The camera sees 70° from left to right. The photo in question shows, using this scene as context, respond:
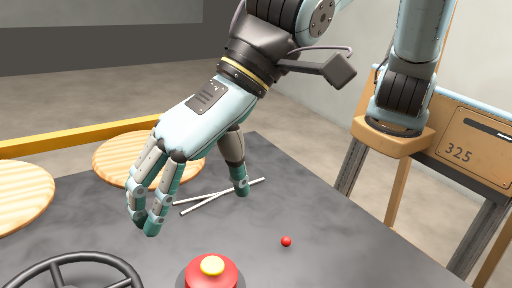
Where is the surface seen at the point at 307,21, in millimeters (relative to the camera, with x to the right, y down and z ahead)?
(49, -117, 348)

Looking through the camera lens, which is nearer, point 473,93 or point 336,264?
point 336,264

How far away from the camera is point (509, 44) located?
6.999 ft

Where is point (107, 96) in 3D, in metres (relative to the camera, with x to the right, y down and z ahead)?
(-1.339, -0.428, 3.277)

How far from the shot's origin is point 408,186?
255.1 cm

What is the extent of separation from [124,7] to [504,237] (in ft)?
18.73

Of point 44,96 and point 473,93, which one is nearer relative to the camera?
point 473,93

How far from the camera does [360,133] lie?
953 mm

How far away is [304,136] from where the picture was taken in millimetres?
3039

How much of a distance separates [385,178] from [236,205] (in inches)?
82.10

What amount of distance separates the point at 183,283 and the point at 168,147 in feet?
1.01

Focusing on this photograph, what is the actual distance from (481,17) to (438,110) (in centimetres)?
169.9

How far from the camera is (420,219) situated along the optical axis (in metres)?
2.24

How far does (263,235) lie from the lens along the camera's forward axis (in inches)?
27.44

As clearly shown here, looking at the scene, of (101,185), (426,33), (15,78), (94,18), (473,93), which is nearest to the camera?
(426,33)

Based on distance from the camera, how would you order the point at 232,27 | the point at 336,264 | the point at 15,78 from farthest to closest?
the point at 15,78, the point at 336,264, the point at 232,27

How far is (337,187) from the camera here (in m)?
1.26

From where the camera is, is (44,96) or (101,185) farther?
(44,96)

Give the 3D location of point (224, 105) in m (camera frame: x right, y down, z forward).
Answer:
(-0.030, -0.037, 0.351)

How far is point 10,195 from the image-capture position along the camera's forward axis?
2.249ft

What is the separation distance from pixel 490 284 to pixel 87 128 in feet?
6.57

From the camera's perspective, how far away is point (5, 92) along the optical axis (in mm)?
3106

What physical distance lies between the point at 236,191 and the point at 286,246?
0.932 ft
